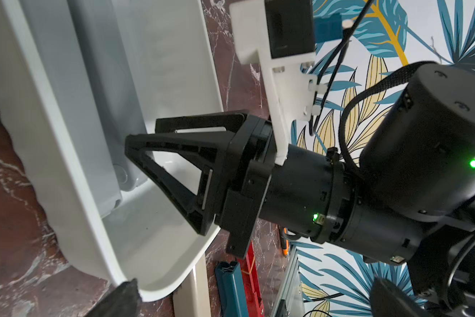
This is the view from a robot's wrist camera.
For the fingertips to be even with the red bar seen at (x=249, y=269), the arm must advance 21 centimetres.
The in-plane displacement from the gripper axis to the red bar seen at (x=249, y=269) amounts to 1 centimetre left and 25 centimetres down.
